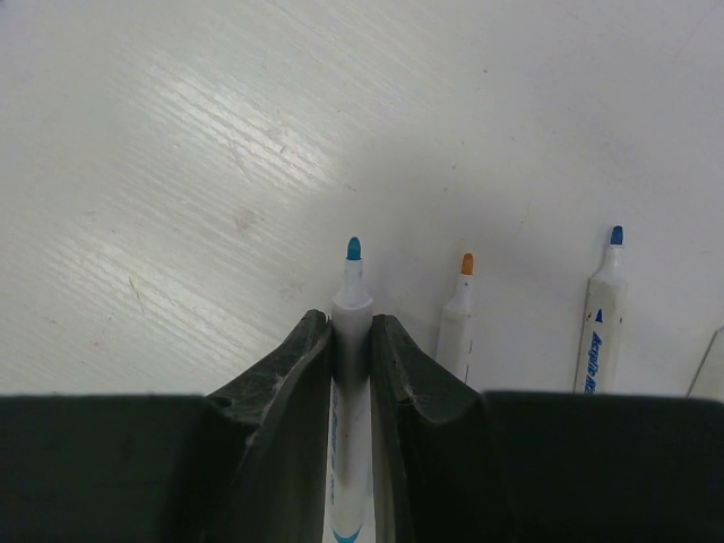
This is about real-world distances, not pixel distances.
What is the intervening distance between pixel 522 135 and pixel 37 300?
186 millimetres

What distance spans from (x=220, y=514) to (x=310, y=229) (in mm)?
129

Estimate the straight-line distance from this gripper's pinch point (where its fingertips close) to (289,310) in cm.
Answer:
2.9

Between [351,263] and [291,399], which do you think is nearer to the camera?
[291,399]

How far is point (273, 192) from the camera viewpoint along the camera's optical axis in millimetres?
159

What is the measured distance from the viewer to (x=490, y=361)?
0.556ft

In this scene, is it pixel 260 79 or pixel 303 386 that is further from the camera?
pixel 260 79

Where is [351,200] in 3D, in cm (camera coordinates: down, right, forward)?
(-2.4, -0.3, 16.0)

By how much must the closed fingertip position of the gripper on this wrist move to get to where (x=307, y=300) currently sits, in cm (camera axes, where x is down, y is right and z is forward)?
(-0.7, -1.7, 1.6)

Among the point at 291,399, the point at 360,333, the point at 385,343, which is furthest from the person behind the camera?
the point at 360,333

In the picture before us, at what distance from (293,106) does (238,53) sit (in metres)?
0.03

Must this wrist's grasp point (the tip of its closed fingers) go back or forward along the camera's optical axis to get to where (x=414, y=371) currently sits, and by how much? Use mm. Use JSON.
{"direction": "back", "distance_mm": 58}

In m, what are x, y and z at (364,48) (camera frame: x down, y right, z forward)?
(-0.076, 0.002, 0.153)

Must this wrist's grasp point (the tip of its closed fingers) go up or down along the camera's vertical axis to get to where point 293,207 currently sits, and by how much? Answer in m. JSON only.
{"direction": "up", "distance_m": 0.040}

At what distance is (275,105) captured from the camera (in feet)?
0.51

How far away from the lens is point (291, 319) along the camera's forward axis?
166 millimetres

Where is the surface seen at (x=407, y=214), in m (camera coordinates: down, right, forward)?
(-0.019, 0.018, 0.161)

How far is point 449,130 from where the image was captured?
15.8 cm

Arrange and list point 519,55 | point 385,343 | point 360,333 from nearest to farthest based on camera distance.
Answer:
point 385,343, point 360,333, point 519,55

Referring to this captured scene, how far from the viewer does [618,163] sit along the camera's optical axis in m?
0.16

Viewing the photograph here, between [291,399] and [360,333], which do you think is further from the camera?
[360,333]

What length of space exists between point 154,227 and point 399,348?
0.10 meters

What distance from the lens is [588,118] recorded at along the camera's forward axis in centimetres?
15.9

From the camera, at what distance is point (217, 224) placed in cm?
16.0

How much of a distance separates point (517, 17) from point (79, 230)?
17.2cm

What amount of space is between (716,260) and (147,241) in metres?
0.21

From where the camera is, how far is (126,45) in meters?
0.15
